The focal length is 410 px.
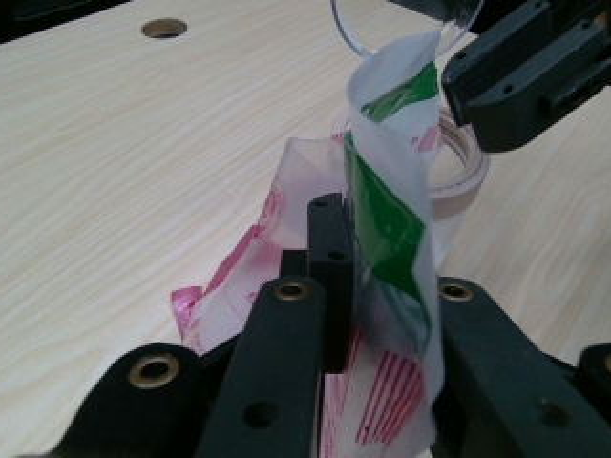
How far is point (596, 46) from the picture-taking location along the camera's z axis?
11.0 cm

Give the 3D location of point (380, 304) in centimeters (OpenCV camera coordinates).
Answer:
(1.3, 1.3, 7.3)

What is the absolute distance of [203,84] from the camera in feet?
1.282

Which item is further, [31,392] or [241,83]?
[241,83]

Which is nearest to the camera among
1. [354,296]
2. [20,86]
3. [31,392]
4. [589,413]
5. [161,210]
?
[589,413]

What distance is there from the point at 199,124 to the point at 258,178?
0.083 meters

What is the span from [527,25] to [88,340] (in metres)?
0.252

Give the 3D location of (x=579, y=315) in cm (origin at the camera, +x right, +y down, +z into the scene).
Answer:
(17.0, 5.4, 24.9)

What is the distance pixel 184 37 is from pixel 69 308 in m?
0.327

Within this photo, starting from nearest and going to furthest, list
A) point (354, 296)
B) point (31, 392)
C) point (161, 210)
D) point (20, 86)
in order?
point (354, 296) → point (31, 392) → point (161, 210) → point (20, 86)

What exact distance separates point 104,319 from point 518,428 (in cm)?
23.8

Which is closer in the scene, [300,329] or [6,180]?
[300,329]

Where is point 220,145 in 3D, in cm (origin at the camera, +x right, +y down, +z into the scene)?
(-6.8, -6.7, 33.6)

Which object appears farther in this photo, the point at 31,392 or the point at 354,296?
the point at 31,392

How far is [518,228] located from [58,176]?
1.106ft

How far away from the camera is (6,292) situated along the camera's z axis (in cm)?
24.6

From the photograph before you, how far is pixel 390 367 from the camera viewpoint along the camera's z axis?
2.76 inches

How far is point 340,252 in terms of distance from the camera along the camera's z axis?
8.4 cm

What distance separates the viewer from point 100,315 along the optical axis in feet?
0.783

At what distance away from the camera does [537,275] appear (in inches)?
10.50

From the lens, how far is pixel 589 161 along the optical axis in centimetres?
34.4

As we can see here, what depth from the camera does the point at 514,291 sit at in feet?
0.847

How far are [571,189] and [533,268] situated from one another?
9.6 cm
